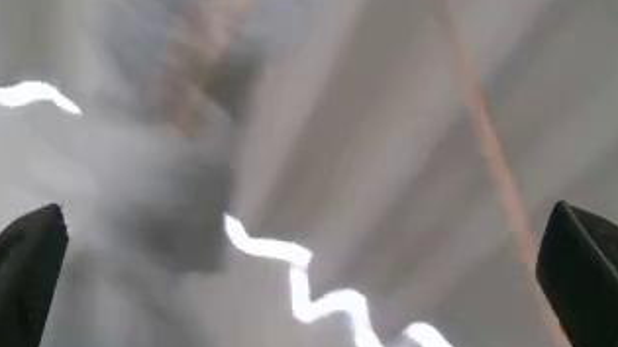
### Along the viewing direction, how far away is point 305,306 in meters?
about 1.258 metres

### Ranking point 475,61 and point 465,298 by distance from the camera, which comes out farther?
point 465,298

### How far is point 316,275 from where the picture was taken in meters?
about 1.281 metres

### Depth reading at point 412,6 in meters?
about 0.894 metres

